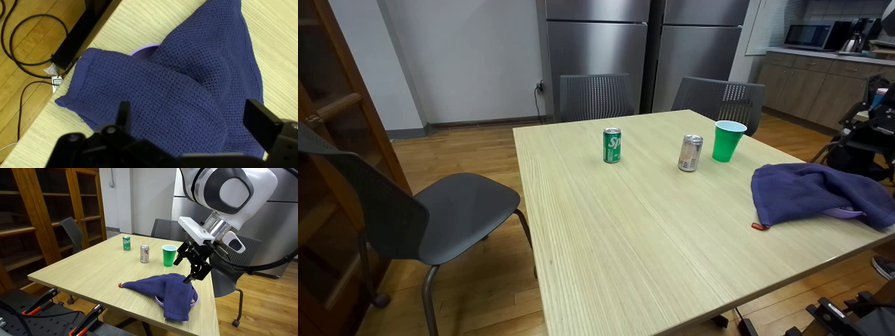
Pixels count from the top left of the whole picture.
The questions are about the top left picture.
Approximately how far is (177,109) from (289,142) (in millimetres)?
142

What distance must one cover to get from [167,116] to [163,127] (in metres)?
0.01

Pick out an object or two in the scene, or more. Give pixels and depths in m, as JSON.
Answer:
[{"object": "purple bowl", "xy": [146, 51], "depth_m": 0.279}, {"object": "dark blue woven towel", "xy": [163, 98], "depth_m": 0.232}]

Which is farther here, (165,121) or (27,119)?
(27,119)

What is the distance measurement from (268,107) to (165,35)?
20.3 cm

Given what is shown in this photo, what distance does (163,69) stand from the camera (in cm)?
23.4

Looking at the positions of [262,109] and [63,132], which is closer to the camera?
[262,109]

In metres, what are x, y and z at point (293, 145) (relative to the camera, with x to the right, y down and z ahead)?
(0.061, 0.026, 0.089)

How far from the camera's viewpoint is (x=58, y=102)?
236 millimetres

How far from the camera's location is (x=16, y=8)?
0.95 metres

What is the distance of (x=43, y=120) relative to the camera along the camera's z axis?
26.4 cm

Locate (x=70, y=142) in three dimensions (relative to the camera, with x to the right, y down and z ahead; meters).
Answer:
(-0.037, 0.028, 0.100)

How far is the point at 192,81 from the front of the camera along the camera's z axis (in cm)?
22.8

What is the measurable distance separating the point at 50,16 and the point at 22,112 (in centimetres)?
44.8

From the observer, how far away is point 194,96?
0.739 ft

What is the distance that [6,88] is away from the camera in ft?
2.98

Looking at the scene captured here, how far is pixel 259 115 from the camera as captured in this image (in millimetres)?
135

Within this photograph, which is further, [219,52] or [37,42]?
[37,42]
